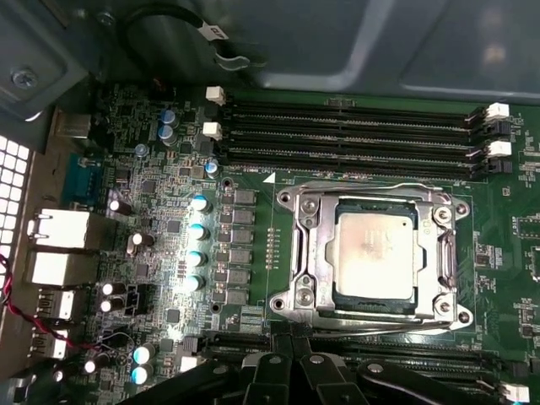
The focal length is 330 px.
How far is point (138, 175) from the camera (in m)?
0.184
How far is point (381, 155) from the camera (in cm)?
18.2
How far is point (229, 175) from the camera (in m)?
0.183
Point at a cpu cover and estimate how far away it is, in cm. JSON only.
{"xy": [315, 254], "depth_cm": 16.9}
